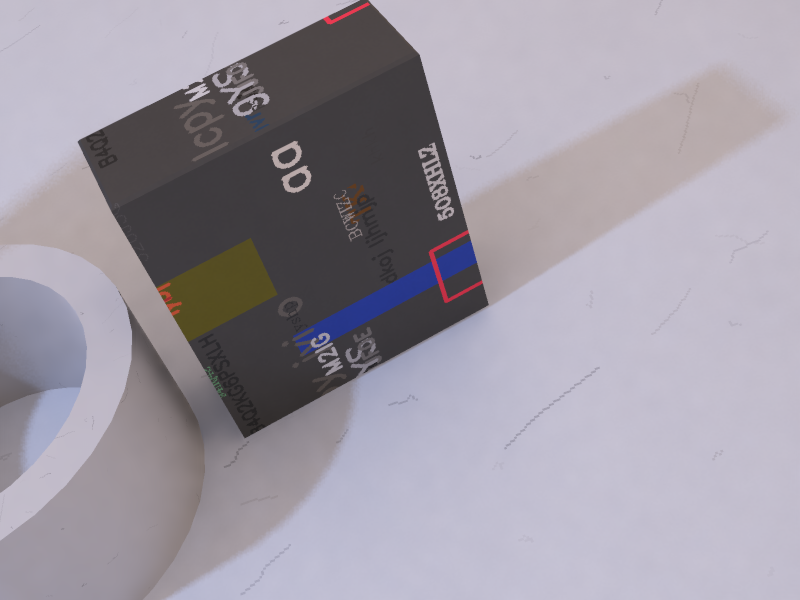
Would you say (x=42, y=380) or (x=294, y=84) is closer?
(x=294, y=84)

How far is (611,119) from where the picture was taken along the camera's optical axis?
0.358m

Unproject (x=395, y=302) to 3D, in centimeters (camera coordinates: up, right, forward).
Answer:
(-0.1, -0.1, 30.4)

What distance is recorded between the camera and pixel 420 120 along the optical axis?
270 mm

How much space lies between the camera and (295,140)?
10.14 inches

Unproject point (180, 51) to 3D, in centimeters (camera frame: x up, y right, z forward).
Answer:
(9.1, -8.1, 43.6)

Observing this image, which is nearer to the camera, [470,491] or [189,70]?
[470,491]

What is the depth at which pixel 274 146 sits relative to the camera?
25.6 cm

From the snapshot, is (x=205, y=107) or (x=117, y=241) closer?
(x=205, y=107)

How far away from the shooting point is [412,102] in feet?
0.871

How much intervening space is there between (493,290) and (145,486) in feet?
0.354

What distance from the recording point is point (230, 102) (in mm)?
261

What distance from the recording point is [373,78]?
0.257 m

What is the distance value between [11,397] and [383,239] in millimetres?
126

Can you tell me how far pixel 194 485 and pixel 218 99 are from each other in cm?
9.9

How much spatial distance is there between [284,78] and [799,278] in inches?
5.54

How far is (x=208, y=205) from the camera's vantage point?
0.258m

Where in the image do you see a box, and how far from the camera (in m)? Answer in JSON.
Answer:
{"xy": [296, 213], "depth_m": 0.271}
